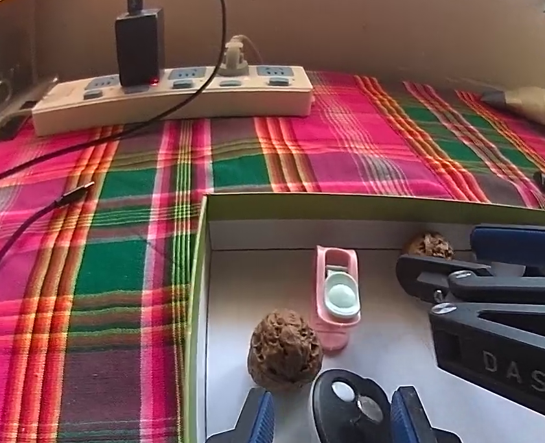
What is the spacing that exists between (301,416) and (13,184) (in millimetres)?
260

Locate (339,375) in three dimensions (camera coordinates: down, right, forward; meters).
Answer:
(0.053, 0.022, 0.128)

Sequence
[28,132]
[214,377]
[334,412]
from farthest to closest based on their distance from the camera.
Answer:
[28,132] > [214,377] > [334,412]

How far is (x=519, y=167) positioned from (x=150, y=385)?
1.145 feet

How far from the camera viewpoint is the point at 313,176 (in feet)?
0.855

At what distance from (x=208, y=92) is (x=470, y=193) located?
0.221 meters

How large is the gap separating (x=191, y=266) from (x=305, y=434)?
0.099m

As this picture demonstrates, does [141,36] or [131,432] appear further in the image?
[141,36]

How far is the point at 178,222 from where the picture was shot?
0.723 ft

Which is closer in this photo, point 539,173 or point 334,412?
point 334,412

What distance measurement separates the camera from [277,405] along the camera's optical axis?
136 mm

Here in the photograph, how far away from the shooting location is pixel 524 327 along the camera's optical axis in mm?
82

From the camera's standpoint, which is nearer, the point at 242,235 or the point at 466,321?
the point at 466,321

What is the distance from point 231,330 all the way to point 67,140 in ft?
0.802

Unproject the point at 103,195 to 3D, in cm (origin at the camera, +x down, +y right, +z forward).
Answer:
(-2.0, -10.8, 24.0)

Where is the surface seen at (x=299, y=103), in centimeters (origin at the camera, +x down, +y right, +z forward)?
(-10.2, 2.0, 33.4)

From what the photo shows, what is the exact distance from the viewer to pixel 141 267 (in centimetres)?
19.2

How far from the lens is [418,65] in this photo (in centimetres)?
48.5

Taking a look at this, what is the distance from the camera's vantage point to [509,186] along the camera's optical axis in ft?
0.905

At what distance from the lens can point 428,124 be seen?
36.2 centimetres

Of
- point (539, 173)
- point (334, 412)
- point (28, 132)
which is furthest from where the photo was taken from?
point (28, 132)

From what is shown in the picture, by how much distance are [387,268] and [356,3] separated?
0.393m

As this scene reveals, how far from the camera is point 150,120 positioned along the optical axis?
310mm
